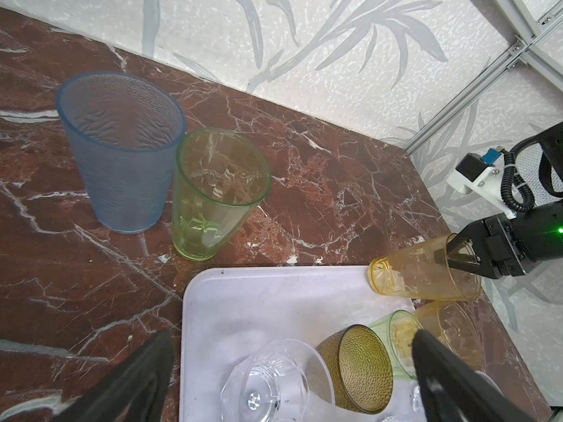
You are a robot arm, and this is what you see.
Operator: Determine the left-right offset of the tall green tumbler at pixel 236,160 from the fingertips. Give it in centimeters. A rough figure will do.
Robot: Left 6 centimeters.
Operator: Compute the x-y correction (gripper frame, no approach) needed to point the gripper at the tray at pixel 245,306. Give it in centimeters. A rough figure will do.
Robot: Left 6 centimeters, down 14 centimeters.
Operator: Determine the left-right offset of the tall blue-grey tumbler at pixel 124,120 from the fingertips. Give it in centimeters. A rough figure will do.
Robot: Left 17 centimeters.
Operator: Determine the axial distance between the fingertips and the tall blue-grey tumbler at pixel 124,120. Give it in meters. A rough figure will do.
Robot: 0.18 meters.
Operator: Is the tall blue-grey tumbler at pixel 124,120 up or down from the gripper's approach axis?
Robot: Up.
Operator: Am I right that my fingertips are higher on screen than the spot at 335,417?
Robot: Yep.
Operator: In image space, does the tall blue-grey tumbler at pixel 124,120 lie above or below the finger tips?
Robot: Above.
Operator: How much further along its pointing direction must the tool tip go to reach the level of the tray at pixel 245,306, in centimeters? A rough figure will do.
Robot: 15 centimeters.
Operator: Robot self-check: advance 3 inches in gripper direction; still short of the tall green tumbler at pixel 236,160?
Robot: Yep.
